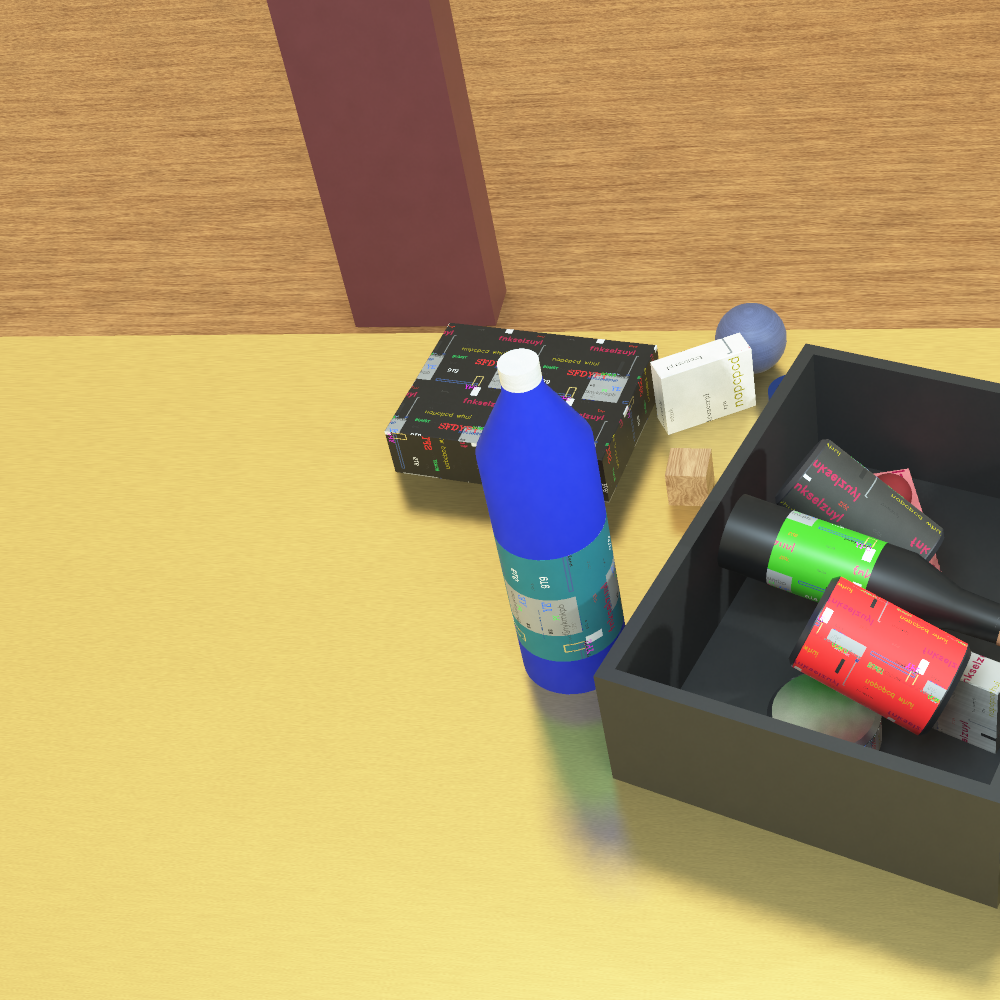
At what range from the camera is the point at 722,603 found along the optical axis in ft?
4.841

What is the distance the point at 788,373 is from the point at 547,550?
0.305 m

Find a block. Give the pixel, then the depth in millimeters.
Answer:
(689, 476), 1566 millimeters

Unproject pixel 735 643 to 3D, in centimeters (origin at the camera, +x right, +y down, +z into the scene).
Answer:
(19.1, 11.6, 146.2)

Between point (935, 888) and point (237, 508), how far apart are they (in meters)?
0.741

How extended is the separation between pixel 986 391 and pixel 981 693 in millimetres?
279

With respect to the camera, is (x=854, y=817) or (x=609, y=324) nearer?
(x=854, y=817)

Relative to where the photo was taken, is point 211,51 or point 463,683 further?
point 211,51

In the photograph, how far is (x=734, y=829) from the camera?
4.378 feet

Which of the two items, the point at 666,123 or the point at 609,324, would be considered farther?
the point at 666,123

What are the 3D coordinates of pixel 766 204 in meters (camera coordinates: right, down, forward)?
(0.499, -0.554, 3.377)

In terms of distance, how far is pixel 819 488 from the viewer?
1397 millimetres

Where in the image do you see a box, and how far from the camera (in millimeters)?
(703, 383), 1635 millimeters

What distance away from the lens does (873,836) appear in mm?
1267

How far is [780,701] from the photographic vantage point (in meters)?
1.366

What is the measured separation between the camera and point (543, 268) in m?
3.344

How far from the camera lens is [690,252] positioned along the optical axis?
3.307m

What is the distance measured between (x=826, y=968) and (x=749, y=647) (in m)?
0.298

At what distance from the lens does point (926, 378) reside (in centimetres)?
148.3
